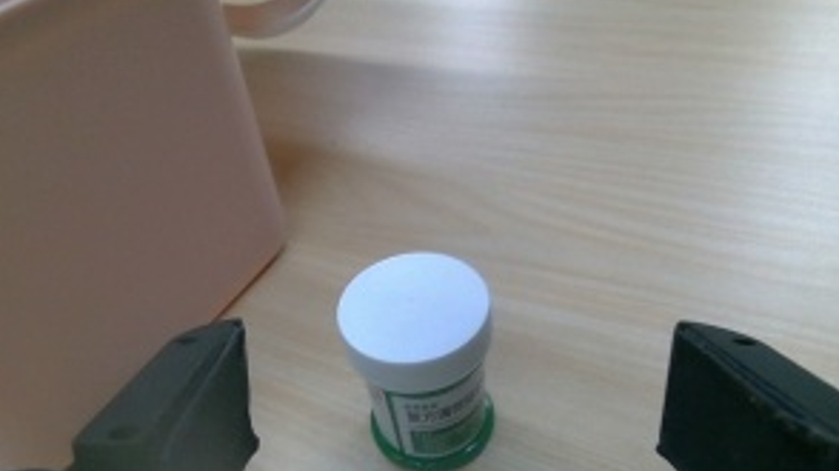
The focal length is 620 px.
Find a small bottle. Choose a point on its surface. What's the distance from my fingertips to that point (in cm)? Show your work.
Where the fingertips would meet: at (450, 355), depth ≈ 11.2 cm
Small bottle: at (412, 315), depth ≈ 16.0 cm
Ahead = object depth - fingertip depth = 16.0 - 11.2 = 4.8 cm
Right of the fingertips ≈ -0.6 cm
Down from the fingertips ≈ -0.7 cm
Total distance = √(ahead² + right² + down²) = √(4.8² + (-0.6)² + (-0.7)²) = 4.9 cm
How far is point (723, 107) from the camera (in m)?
0.302
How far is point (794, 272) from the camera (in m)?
0.224
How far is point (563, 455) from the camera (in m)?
0.188
